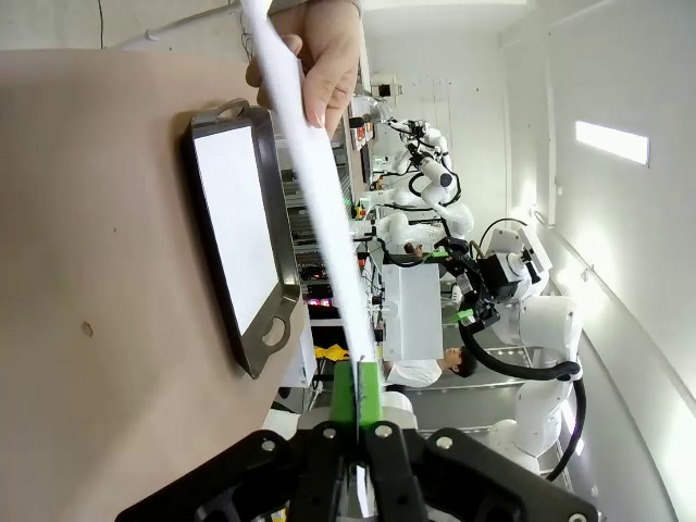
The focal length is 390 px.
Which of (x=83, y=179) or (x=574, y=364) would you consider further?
(x=574, y=364)

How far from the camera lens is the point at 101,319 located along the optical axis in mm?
304

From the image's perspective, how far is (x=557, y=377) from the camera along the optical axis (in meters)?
0.623

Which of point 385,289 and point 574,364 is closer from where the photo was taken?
point 574,364

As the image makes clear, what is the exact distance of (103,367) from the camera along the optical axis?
29.9 cm

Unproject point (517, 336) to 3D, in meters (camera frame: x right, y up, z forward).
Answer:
(0.330, -0.139, 0.700)

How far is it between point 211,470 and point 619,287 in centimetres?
320.2

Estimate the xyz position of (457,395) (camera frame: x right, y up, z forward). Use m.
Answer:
(1.229, -1.445, 4.058)

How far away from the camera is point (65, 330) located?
0.848 ft

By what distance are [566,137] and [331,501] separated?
3.926 metres

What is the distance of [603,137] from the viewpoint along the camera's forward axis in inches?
97.39

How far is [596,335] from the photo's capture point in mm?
2841

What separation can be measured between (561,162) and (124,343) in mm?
3965

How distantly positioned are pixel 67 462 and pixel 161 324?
0.189 meters

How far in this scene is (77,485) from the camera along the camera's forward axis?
0.774 feet

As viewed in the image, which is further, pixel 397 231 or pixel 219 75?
pixel 397 231

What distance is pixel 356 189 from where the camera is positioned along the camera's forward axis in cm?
221.1
